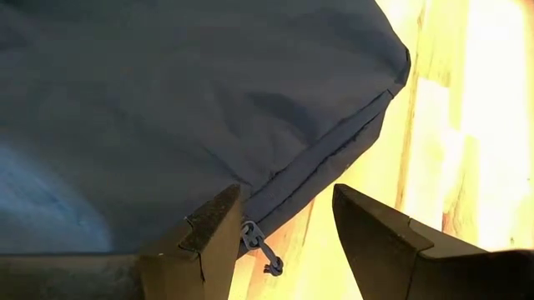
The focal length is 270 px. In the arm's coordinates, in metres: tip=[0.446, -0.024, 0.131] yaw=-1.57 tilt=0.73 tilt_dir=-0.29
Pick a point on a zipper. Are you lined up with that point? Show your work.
Zipper: pixel (253, 237)
Spot straight below the gripper: (259, 213)
Gap right in the picture ≈ -0.006 m
Gap up in the picture ≈ -0.014 m
Picture right, in the arm's axes = (cos(yaw), sin(yaw)) = (cos(-1.57), sin(-1.57)) = (0.001, -1.000)
Picture up, in the arm's axes = (-sin(yaw), cos(yaw)) = (1.000, 0.001)
Move = gap right · picture right + gap up · picture up = -0.006 · (0.001, -1.000) + (-0.014) · (1.000, 0.001) = (-0.014, 0.006) m
New position = tip + move = (0.446, -0.024) + (-0.014, 0.006) = (0.432, -0.018) m
Distance to move = √((-0.014)² + 0.006²) = 0.015 m
Lined up (within 0.02 m)? 0.015 < 0.02, so yes
